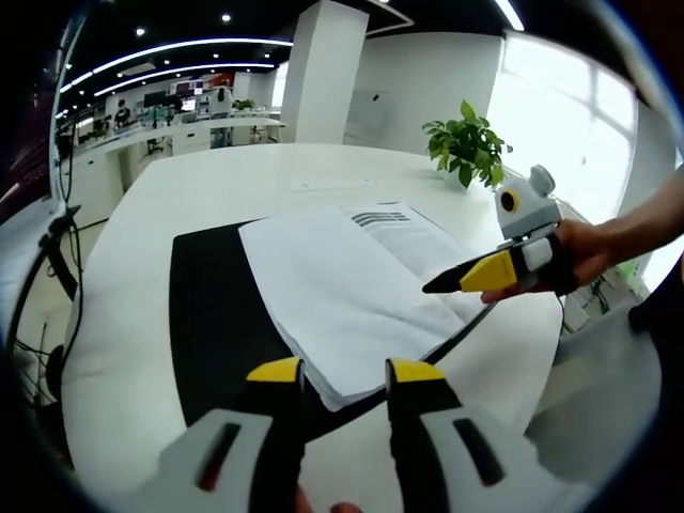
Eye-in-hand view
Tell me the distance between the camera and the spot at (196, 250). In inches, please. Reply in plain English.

That's 10.6 inches.

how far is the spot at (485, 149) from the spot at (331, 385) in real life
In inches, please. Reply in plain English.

38.1 inches

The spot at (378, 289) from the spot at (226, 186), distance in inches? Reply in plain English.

Around 16.8 inches, point to point.

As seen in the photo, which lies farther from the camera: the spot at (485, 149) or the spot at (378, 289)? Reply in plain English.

The spot at (485, 149) is deeper.

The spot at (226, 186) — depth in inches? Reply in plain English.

It's 18.1 inches away.

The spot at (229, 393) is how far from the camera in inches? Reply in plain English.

5.6 inches from the camera.

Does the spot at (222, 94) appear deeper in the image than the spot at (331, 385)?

yes

